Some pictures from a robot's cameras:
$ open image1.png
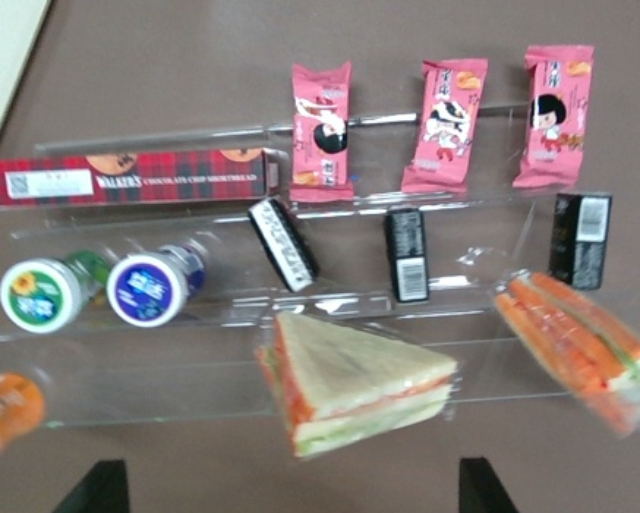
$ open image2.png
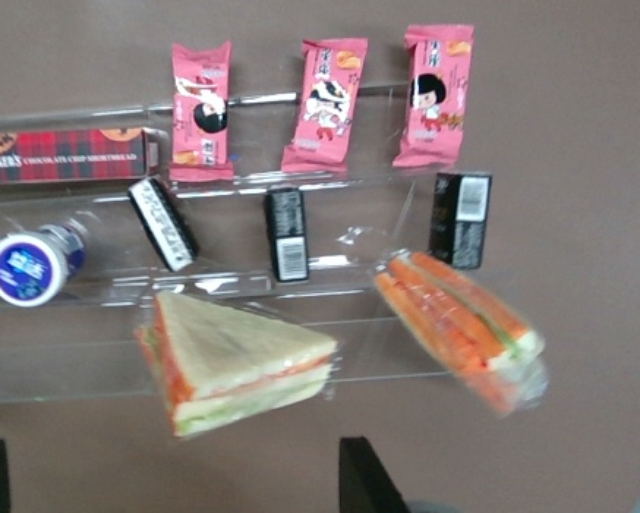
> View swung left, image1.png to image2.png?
no
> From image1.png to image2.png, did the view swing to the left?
no
